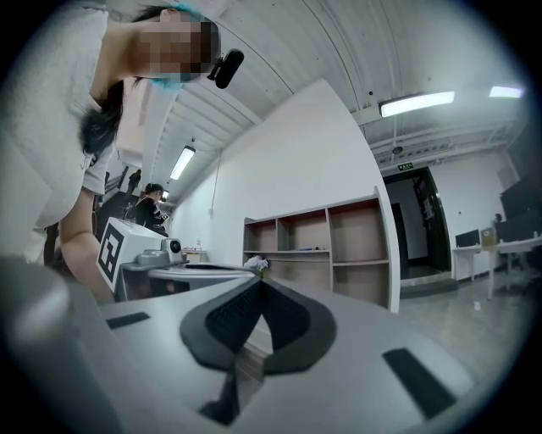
please estimate depth for pixel (x=184, y=140)
[a] 6 feet
[b] 11 feet
[c] 40 feet
[d] 21 feet
[a]
Which has more distance from the camera: pixel (x=310, y=237) or pixel (x=307, y=182)?
[a] pixel (x=307, y=182)
[b] pixel (x=310, y=237)
[a]
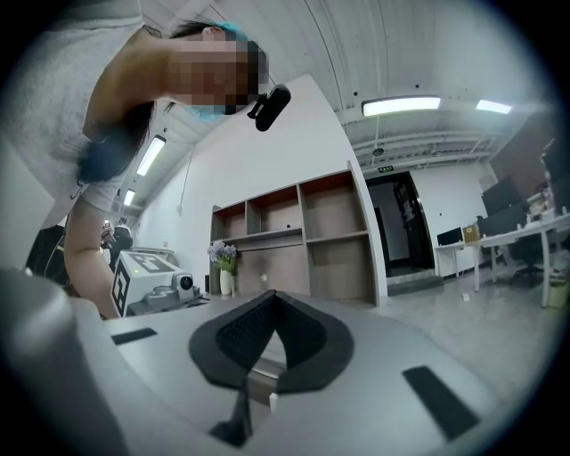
please estimate depth for pixel (x=300, y=195)
[a] 3 feet
[b] 2 feet
[c] 5 feet
[b]
Which has more distance from the camera: pixel (x=252, y=154) or pixel (x=166, y=244)?
[a] pixel (x=166, y=244)
[b] pixel (x=252, y=154)
[a]
